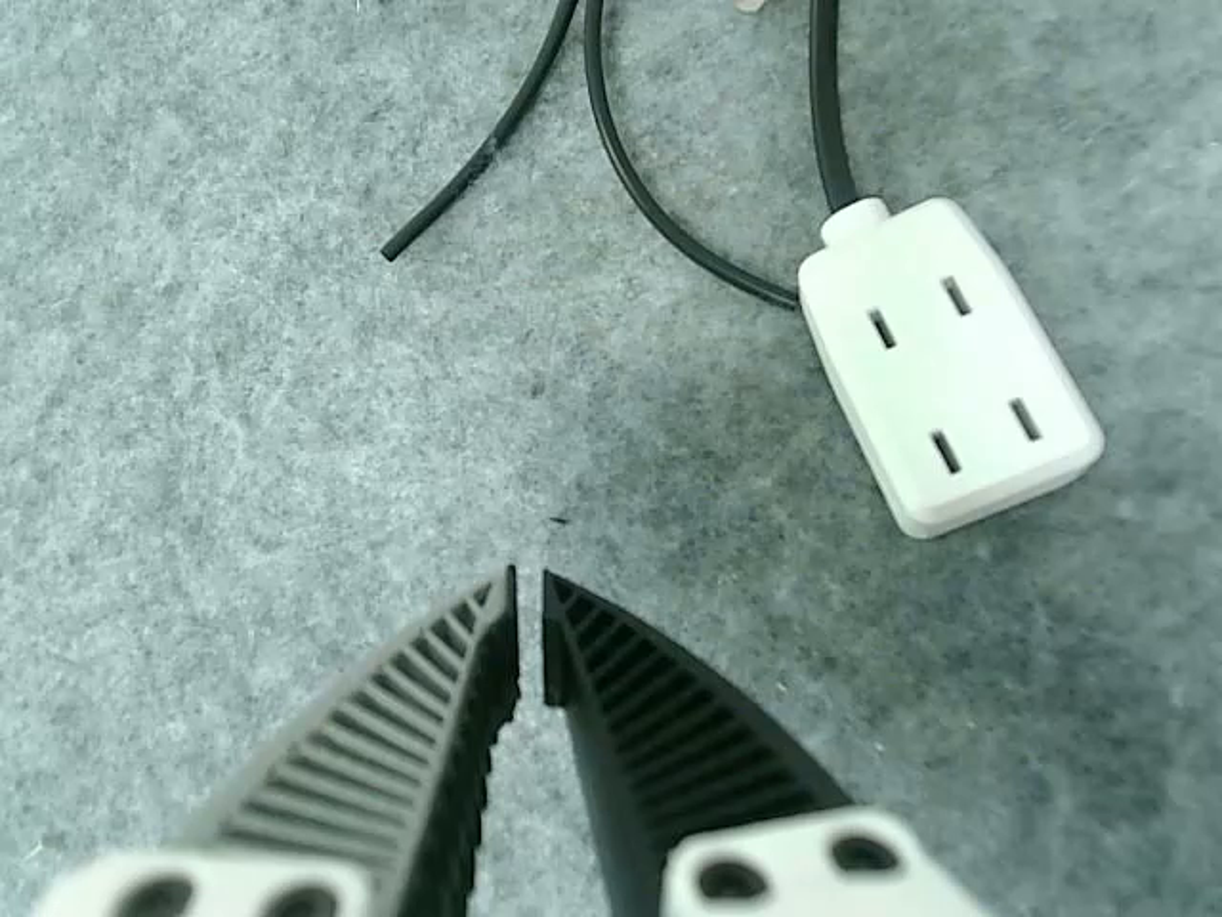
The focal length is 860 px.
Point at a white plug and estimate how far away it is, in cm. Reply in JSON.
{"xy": [974, 421], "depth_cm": 12.9}
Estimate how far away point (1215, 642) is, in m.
0.135
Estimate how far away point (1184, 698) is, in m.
0.135
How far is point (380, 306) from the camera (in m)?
0.184
